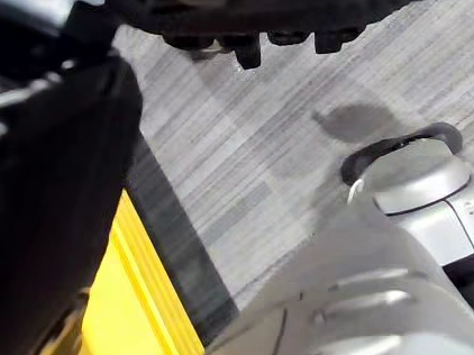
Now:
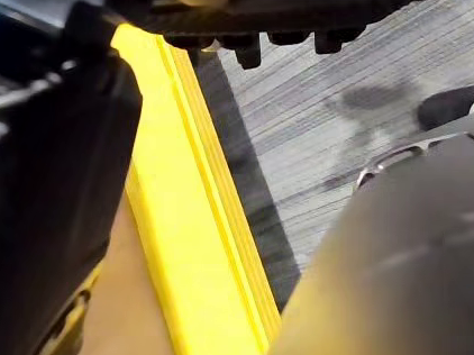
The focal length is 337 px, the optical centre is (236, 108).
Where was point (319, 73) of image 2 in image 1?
[248, 154]
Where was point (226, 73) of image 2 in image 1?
[165, 169]
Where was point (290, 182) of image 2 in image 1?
[246, 267]
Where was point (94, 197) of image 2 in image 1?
on the gripper
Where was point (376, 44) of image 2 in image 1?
[290, 119]
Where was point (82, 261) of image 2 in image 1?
on the gripper
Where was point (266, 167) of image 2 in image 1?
[221, 257]
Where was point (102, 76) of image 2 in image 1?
on the gripper
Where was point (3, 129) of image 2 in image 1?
on the gripper
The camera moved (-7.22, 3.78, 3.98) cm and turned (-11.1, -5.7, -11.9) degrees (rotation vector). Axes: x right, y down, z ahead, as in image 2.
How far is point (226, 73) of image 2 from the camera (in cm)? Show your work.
Same point in image 1: (165, 169)
Lens distortion: small
Without the rotation = (165, 169) rotated by (11.1, 5.7, 11.9) degrees = (196, 91)
Disparity in x = 196 − 226 = -30 px
Pixels from centre = 196 − 236 = -40 px
Depth = (focal length × move right − pixels from centre × move ahead) ÷ disparity = (337 × (-7.22) − (-40) × 3.98) ÷ (-30) = (-2433.14 − (-159.2)) ÷ (-30) = -2273.94 ÷ (-30) = 75.8 cm
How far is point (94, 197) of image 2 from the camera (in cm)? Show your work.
Same point in image 1: it moves with the camera, so can't triangulate
Estimated depth ≈ 6.8 cm
